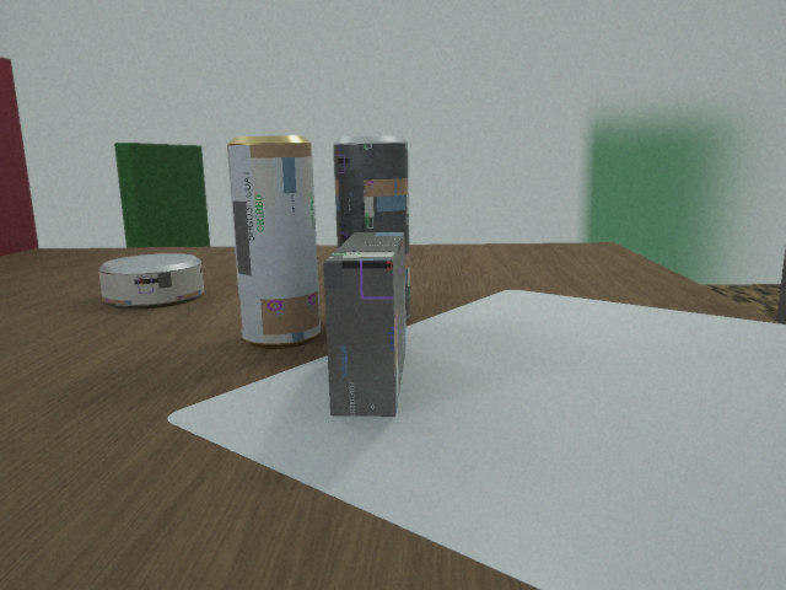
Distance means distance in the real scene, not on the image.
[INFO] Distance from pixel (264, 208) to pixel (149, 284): 7.3 inches
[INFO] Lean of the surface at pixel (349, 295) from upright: 0°
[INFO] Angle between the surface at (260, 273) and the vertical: 0°
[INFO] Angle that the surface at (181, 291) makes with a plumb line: 0°
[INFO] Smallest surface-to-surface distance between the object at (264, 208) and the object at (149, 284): 4.8 inches
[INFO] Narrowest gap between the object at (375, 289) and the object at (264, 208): 1.3 inches
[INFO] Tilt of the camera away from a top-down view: 77°
